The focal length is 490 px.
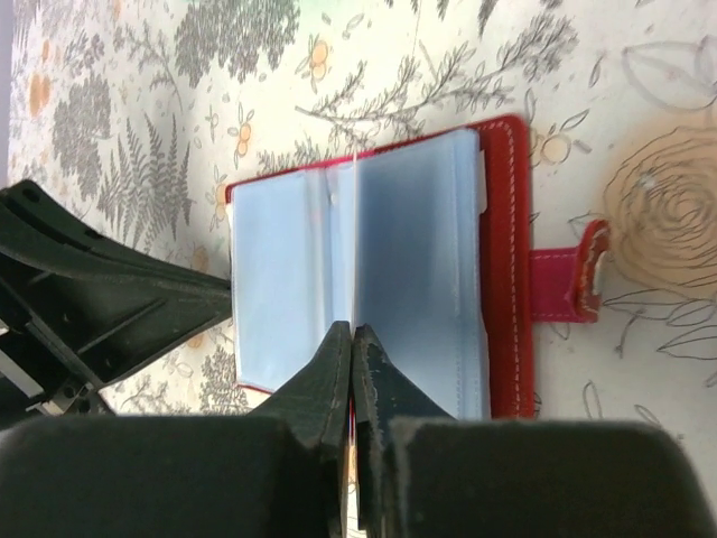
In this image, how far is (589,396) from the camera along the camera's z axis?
0.135m

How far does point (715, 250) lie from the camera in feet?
0.377

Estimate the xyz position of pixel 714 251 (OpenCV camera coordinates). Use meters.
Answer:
(0.085, -0.004, 0.115)

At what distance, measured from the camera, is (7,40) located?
613 millimetres

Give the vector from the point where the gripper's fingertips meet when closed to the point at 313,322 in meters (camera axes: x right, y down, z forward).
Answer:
(-0.017, 0.002, 0.049)

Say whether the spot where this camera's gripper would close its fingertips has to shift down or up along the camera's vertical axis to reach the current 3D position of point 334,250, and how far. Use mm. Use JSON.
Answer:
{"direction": "up", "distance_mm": 27}

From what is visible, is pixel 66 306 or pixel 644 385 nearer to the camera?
pixel 644 385

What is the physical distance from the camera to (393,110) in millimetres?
181

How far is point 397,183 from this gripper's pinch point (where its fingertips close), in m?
0.055

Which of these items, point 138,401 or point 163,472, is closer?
point 163,472

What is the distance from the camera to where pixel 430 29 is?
0.554ft

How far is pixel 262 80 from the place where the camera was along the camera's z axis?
0.236 meters

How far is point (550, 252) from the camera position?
0.141m

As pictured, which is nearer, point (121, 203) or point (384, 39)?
point (384, 39)

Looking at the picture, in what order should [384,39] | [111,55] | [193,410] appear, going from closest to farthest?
[384,39], [193,410], [111,55]

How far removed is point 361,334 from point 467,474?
100mm

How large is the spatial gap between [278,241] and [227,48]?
0.119m

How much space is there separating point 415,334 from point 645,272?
7.1cm

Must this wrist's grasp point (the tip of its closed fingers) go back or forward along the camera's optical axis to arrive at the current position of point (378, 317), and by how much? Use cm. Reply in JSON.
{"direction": "forward", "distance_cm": 2.5}

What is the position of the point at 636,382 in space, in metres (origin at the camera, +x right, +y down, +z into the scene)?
(0.073, 0.030, 0.127)

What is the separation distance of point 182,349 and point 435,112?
21.6 cm

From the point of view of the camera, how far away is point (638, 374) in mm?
126

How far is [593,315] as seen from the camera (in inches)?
5.21

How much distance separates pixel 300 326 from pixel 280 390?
0.371 ft

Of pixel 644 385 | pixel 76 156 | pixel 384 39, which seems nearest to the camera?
pixel 644 385

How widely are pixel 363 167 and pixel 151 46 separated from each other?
22.7cm

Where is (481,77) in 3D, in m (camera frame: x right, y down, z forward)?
(0.039, -0.061, 0.156)
